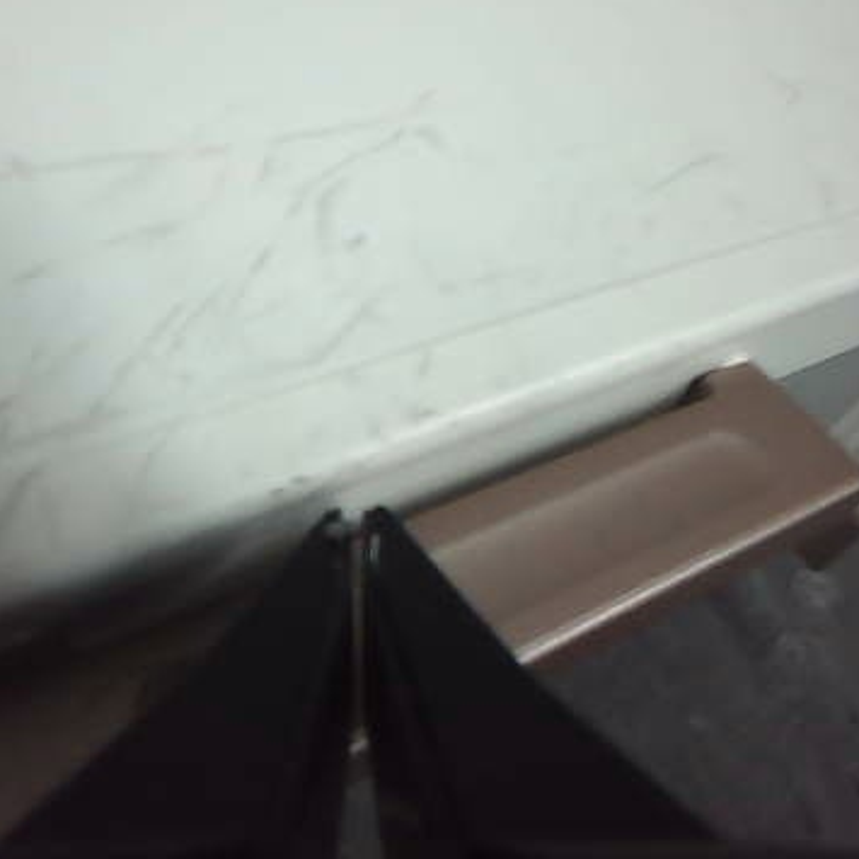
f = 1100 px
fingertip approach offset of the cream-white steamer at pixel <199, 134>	5 cm
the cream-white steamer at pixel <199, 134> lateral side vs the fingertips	Left
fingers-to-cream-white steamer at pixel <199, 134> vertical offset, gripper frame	Up: 3 cm
